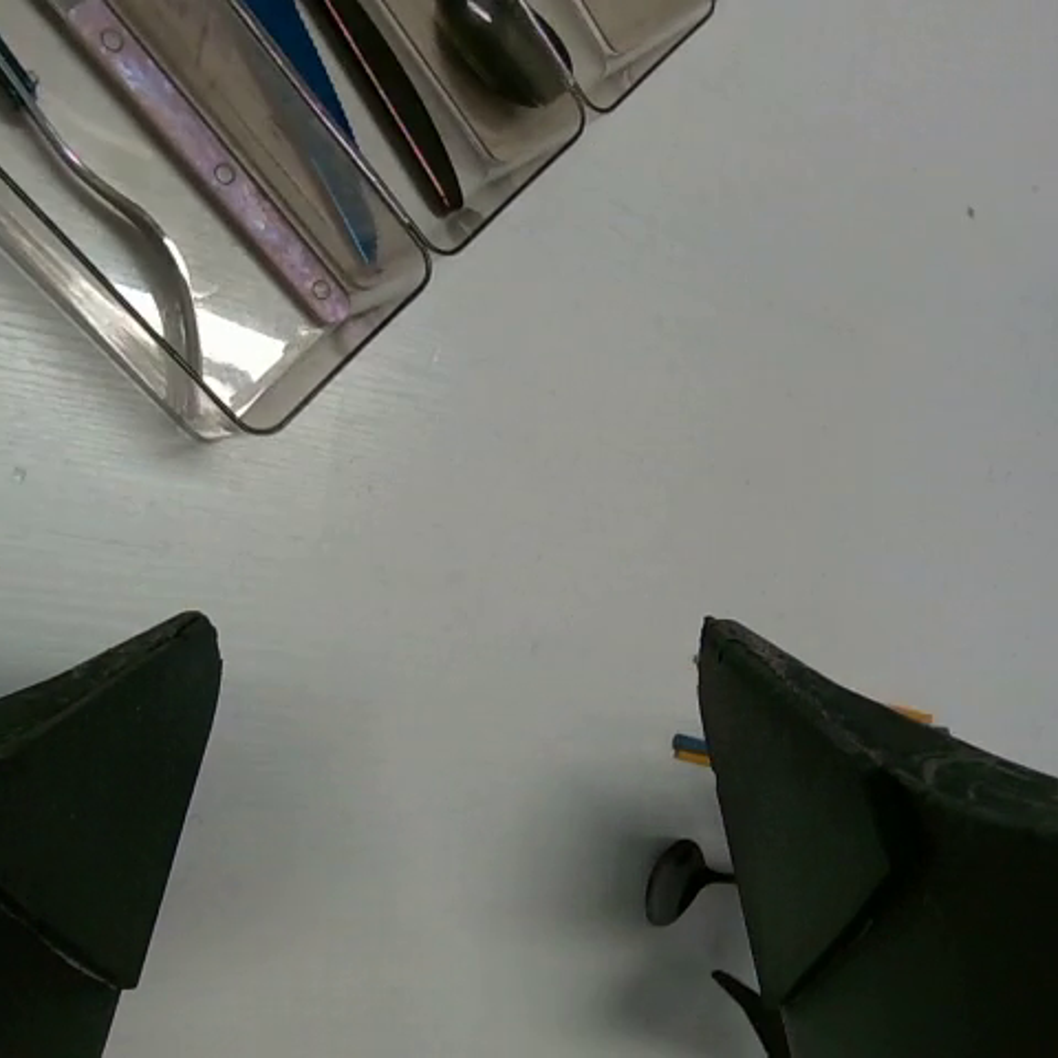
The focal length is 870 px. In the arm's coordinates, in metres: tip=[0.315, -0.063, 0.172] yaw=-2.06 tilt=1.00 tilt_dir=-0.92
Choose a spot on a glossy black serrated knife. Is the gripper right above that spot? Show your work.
Glossy black serrated knife: at (386, 87)
Where the gripper would land: (207, 582)
Gap right in the picture ≈ 0.059 m
Gap up in the picture ≈ 0.174 m
Picture right, in the arm's axes = (cos(yaw), sin(yaw)) = (cos(-2.06), sin(-2.06)) = (-0.470, -0.883)
Picture up, in the arm's axes = (-sin(yaw), cos(yaw)) = (0.883, -0.470)
Move = gap right * picture right + gap up * picture up = 0.059 * (-0.470, -0.883) + 0.174 * (0.883, -0.470) = (0.126, -0.134) m
New position = tip + move = (0.315, -0.063) + (0.126, -0.134) = (0.441, -0.197) m
Length of the move = sqrt(0.126^2 + (-0.134)^2) = 0.184 m
Lined up (within 0.02 m)? 0.184 >= 0.02, so no
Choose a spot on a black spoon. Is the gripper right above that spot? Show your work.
Black spoon: at (490, 34)
Where the gripper would land: (207, 582)
Gap right in the picture ≈ 0.093 m
Gap up in the picture ≈ 0.196 m
Picture right, in the arm's axes = (cos(yaw), sin(yaw)) = (cos(-2.06), sin(-2.06)) = (-0.470, -0.883)
Picture up, in the arm's axes = (-sin(yaw), cos(yaw)) = (0.883, -0.470)
Move = gap right * picture right + gap up * picture up = 0.093 * (-0.470, -0.883) + 0.196 * (0.883, -0.470) = (0.129, -0.174) m
New position = tip + move = (0.315, -0.063) + (0.129, -0.174) = (0.444, -0.237) m
Length of the move = sqrt(0.129^2 + (-0.174)^2) = 0.217 m
Lined up (within 0.02 m)? 0.217 >= 0.02, so no
